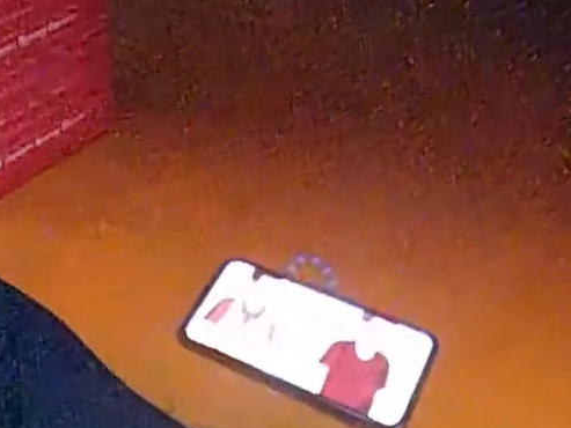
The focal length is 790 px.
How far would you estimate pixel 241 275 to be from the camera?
0.56 metres

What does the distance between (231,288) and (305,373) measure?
8.4 cm

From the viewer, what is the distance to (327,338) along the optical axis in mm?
529

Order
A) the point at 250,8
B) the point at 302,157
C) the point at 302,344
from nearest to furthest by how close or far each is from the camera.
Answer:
the point at 250,8, the point at 302,344, the point at 302,157

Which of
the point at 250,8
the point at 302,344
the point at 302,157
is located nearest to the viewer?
the point at 250,8

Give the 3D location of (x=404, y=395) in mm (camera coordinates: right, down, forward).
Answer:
(76, 116, 502)

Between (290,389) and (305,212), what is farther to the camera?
(305,212)

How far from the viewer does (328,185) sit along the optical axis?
627 millimetres

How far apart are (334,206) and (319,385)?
179 millimetres

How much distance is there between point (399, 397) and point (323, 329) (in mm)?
69

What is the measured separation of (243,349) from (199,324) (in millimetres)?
35

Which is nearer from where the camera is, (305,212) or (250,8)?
(250,8)

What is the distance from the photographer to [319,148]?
599mm

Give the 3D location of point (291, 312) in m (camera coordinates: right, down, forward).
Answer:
(0.004, 0.069, 0.543)

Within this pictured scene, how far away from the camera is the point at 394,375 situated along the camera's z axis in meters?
0.51

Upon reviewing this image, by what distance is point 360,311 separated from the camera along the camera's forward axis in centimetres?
54.1

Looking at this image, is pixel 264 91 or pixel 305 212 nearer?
pixel 264 91

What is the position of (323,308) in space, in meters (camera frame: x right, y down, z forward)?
(0.026, 0.065, 0.544)

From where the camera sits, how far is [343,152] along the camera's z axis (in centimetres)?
60.6

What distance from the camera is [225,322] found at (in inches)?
21.21

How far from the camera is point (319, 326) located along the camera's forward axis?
1.753ft

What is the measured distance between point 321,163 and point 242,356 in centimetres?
17.1

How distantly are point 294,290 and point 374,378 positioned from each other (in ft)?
0.28
